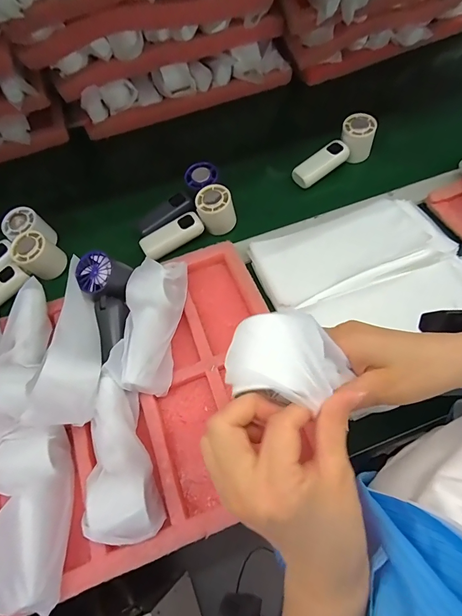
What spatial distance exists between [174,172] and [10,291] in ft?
1.506

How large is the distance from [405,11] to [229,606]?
0.964m

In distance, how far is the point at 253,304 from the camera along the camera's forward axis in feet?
1.535

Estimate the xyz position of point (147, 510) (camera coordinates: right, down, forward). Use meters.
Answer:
(-0.079, 0.194, 0.320)

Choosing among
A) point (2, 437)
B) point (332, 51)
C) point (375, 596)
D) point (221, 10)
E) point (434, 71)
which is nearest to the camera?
point (375, 596)

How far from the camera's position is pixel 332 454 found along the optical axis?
8.01 inches

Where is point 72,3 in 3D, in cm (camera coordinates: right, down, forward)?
(-22.5, -42.9, 52.3)

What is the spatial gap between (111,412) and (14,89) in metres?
0.580

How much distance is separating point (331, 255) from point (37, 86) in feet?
1.978

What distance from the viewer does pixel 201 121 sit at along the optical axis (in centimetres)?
74.9

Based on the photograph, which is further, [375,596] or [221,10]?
[221,10]

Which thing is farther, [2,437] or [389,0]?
[389,0]

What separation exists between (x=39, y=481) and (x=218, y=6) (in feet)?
2.424

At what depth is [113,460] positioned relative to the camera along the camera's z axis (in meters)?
0.339

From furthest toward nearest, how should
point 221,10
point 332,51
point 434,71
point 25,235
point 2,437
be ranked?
1. point 434,71
2. point 332,51
3. point 221,10
4. point 25,235
5. point 2,437

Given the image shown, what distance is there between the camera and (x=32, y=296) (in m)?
0.435

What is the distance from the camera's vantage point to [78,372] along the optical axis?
0.363 m

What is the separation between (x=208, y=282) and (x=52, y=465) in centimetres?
28.9

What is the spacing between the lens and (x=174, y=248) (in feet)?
1.760

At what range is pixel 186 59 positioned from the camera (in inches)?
26.68

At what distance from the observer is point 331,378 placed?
25.3cm

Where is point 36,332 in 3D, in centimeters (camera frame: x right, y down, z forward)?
(-23.4, 3.2, 41.9)

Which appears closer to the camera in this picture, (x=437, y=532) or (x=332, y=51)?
(x=437, y=532)
